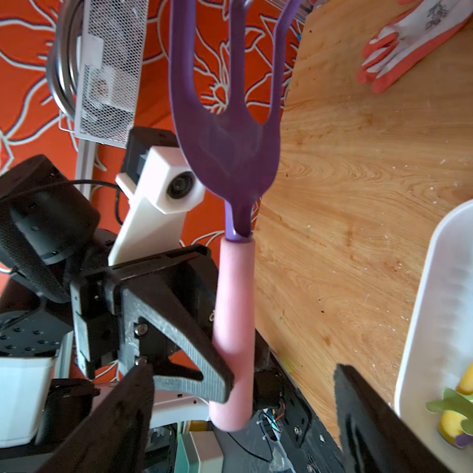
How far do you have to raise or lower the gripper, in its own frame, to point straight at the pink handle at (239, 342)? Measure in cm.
Down by 2.8 cm
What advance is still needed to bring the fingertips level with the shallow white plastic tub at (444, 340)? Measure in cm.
Approx. 14.7 cm
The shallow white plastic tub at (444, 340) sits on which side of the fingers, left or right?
Right
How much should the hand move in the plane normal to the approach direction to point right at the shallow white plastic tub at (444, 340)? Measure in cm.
Right by 21.1 cm / down by 14.0 cm
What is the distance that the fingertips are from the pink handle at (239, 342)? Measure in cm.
Approx. 5.0 cm
